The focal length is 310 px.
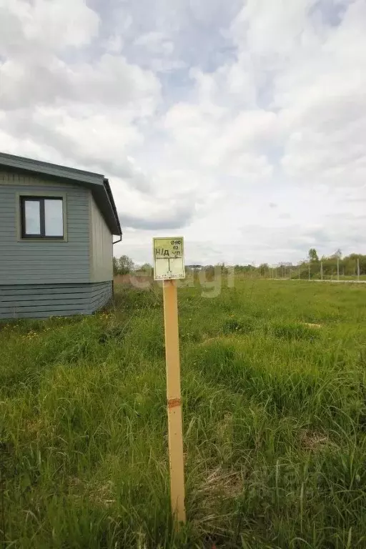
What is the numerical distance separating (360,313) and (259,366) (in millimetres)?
5518

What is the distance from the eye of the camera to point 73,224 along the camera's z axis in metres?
8.46

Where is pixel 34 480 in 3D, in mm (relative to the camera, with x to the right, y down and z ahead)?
(-936, 1302, 1973)

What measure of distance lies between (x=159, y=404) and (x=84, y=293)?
6512mm

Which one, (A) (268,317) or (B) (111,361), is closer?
(B) (111,361)

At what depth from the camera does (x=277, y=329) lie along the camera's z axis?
5160 millimetres

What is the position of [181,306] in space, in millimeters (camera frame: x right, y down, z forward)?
(-31, 923, 9070)

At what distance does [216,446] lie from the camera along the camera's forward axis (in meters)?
2.19

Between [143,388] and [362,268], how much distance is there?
131 ft

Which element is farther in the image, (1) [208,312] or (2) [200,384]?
(1) [208,312]

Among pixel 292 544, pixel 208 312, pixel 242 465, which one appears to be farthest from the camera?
pixel 208 312

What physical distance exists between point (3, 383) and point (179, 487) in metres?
2.71

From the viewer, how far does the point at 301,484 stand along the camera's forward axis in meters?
1.82

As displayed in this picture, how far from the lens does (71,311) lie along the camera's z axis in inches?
336

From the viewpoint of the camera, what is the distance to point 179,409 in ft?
5.16

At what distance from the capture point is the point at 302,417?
2.54 m

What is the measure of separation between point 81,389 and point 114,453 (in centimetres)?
97

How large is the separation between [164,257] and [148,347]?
307 cm

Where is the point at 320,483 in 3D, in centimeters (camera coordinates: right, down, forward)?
(82, 124, 185)

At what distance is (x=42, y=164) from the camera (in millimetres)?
7863

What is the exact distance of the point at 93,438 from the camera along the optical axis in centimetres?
232

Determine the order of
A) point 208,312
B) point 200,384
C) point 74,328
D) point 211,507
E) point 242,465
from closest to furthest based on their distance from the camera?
point 211,507 < point 242,465 < point 200,384 < point 74,328 < point 208,312

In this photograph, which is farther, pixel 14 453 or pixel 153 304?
pixel 153 304
